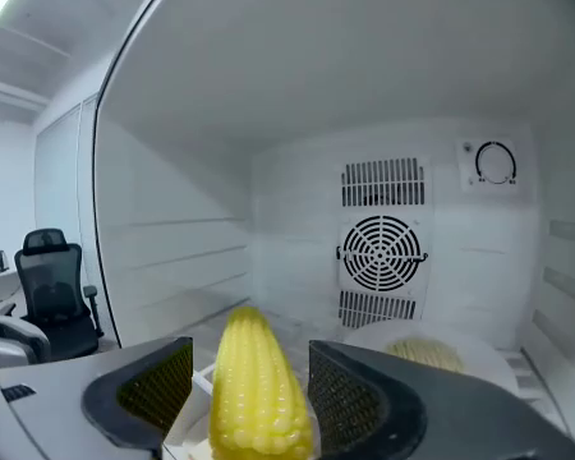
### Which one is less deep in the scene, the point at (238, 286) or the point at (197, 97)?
the point at (197, 97)

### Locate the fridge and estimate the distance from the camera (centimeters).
(410, 169), 18.4 cm

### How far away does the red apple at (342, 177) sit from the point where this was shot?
There isn't a red apple in this view.

